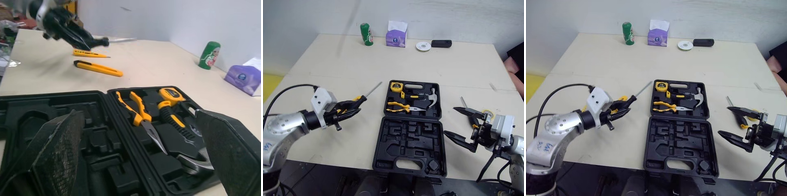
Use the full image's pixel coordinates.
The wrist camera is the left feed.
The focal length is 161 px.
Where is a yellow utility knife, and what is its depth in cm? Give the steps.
Position in the image: (97, 68)
Endpoints: (73, 62), (122, 73)
Size in pixels = √((122 - 73)² + (73 - 62)²) = 50 px
Actual size ≈ 14.5 cm
Distance from the camera = focal length × actual size / size in pixels = 161 × 14.5 / 50 = 46.7 cm
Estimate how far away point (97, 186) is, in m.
0.183
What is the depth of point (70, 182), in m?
0.072
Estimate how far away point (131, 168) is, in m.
0.200
